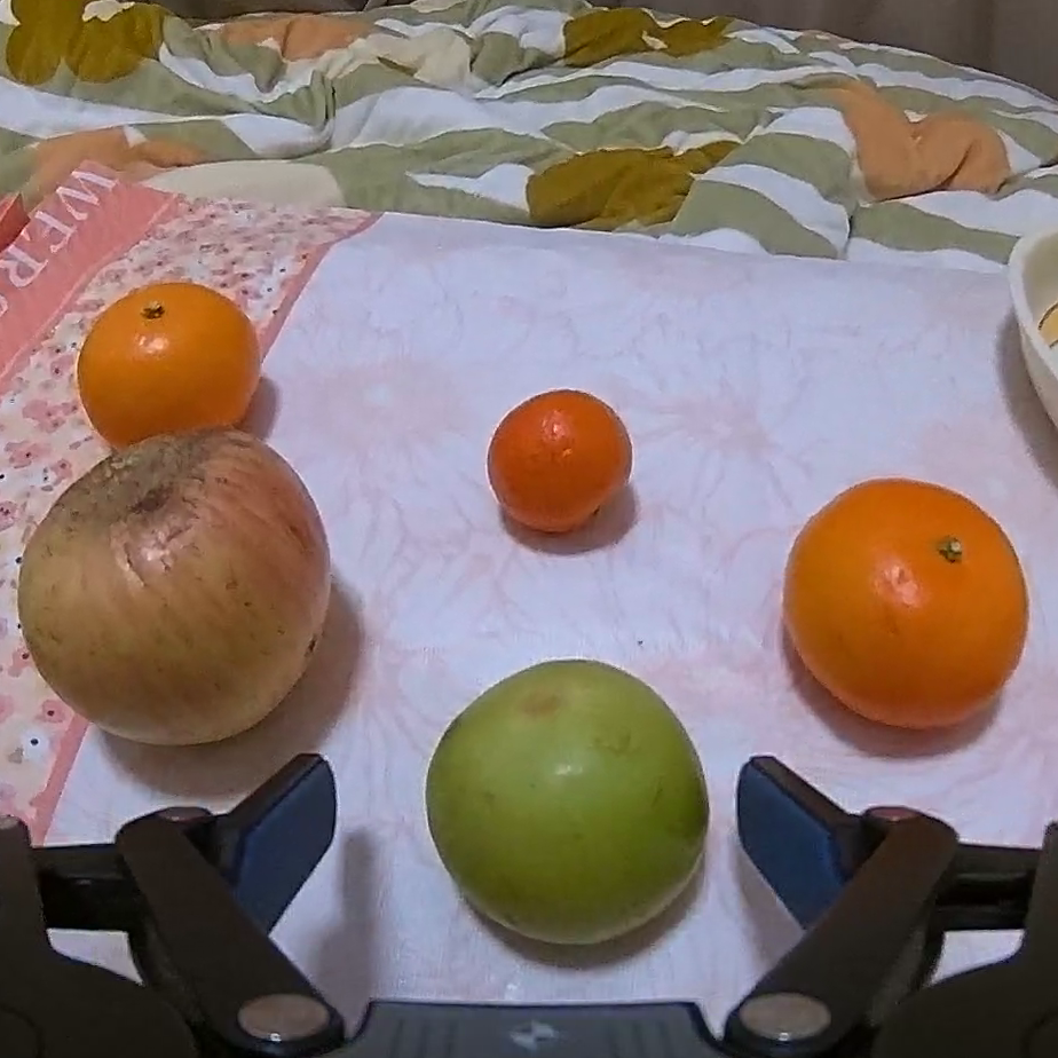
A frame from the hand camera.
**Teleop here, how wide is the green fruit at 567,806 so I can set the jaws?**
approximately 5 cm

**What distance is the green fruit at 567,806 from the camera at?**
approximately 14 cm

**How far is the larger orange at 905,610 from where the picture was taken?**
approximately 17 cm

